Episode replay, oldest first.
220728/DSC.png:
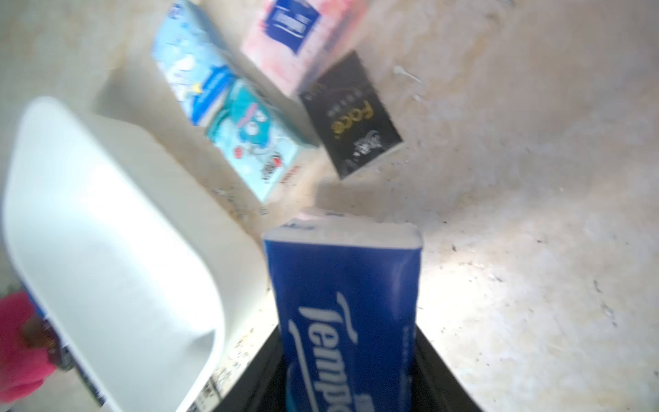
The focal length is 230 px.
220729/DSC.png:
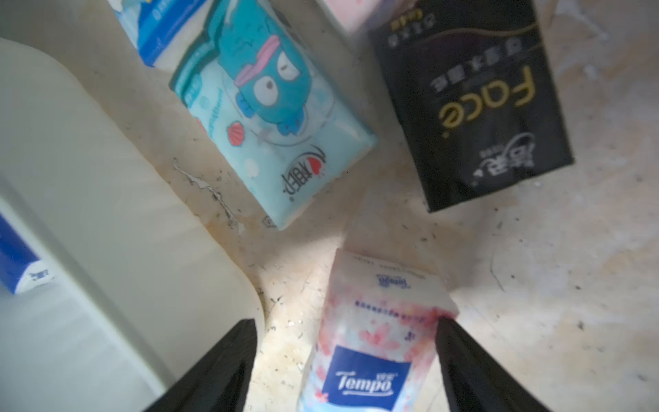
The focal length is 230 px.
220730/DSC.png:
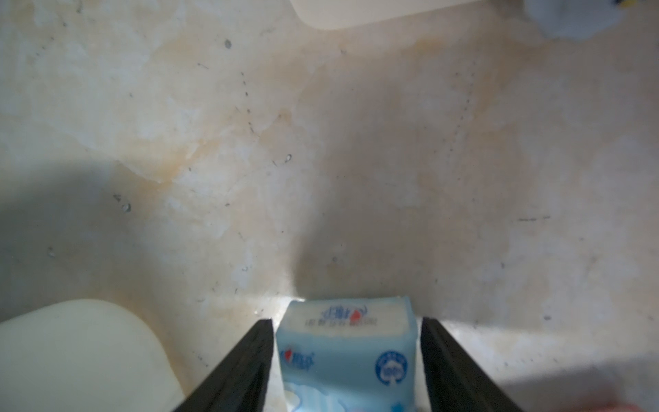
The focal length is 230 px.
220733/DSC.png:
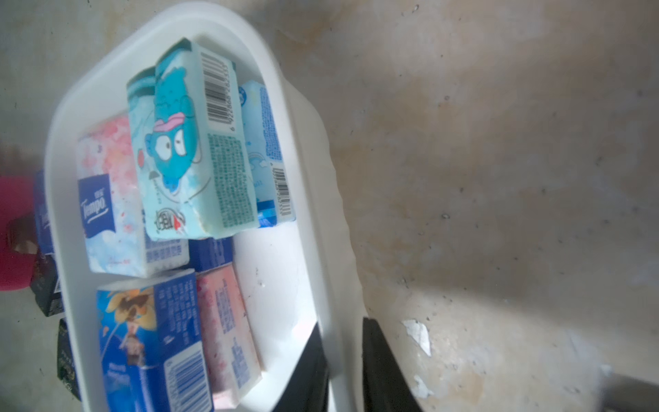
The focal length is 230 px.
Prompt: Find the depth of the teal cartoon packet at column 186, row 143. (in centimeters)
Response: 8.8

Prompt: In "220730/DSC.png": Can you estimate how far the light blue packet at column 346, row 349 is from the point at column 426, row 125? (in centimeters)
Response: 8.3

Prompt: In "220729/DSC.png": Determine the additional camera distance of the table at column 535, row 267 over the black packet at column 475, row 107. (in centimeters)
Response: 2.8

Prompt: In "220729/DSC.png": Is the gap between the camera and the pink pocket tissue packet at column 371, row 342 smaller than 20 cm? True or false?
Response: true

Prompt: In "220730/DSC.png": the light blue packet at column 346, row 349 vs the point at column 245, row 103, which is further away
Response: point at column 245, row 103

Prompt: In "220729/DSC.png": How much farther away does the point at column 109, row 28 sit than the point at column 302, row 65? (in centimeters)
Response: 4.8

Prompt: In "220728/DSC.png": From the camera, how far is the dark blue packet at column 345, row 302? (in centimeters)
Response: 6.3

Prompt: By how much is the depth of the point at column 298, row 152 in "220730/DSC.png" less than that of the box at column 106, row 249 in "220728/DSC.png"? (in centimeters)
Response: 14.7

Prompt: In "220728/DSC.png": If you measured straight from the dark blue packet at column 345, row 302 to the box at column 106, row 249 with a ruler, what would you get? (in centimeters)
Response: 31.3

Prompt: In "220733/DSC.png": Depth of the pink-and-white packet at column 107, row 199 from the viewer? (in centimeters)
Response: 12.3

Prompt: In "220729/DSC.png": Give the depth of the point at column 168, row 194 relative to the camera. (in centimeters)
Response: 13.2

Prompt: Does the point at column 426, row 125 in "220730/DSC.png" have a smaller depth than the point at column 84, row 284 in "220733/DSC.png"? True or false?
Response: true

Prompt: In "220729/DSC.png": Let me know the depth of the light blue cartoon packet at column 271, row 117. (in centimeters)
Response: 8.2

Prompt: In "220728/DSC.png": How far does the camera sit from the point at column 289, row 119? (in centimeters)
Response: 17.5

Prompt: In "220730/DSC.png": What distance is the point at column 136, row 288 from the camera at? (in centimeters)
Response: 12.0

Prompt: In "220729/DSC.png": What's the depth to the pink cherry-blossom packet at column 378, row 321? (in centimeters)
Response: 8.2

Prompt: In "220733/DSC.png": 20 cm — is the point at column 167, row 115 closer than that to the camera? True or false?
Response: true

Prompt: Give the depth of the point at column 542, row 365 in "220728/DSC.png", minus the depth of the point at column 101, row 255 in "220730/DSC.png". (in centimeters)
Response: 2.3

